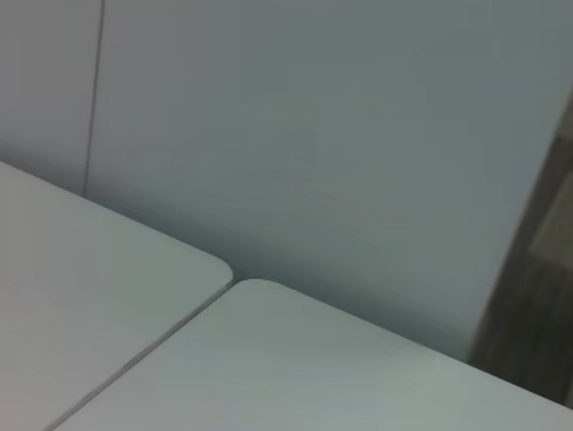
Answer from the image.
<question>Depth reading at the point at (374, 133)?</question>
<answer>688 millimetres</answer>
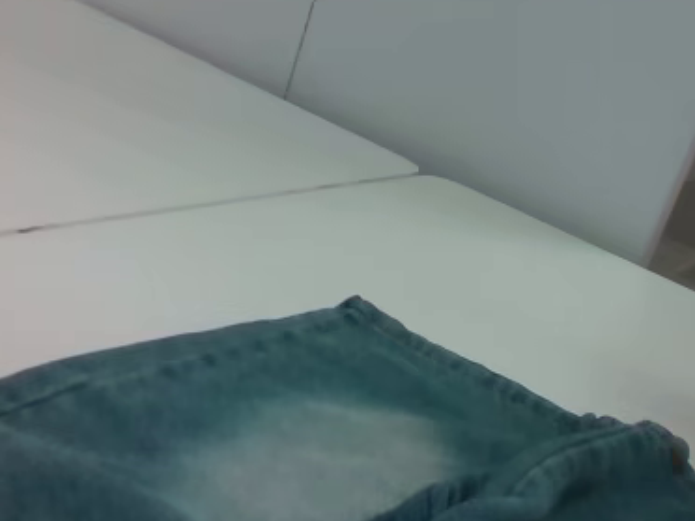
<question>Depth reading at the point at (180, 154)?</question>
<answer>857 millimetres</answer>
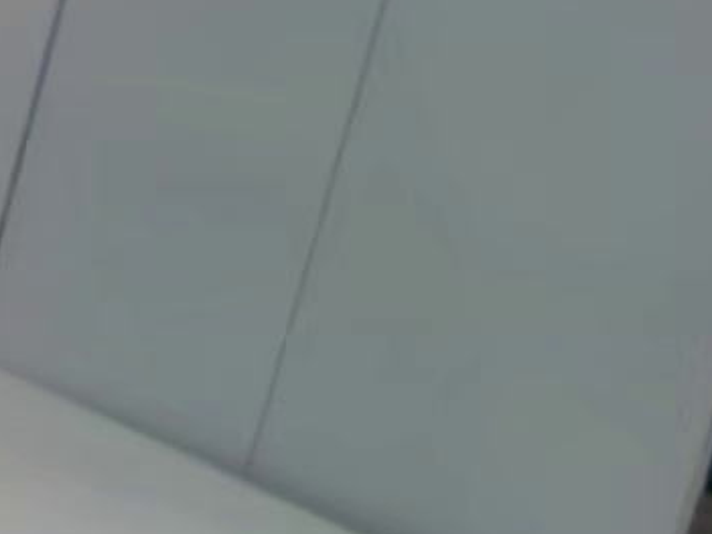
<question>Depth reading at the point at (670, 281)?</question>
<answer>983 millimetres</answer>
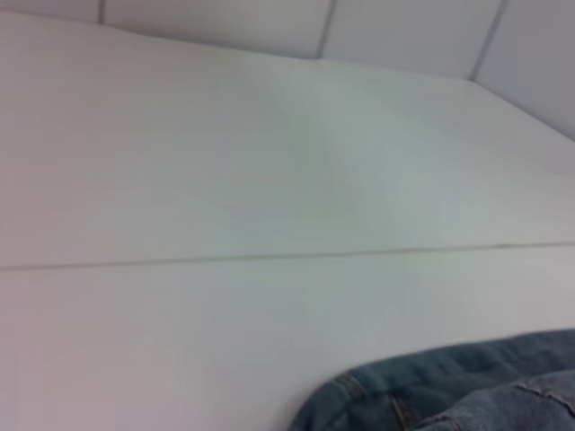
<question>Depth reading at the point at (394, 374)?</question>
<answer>356 millimetres</answer>
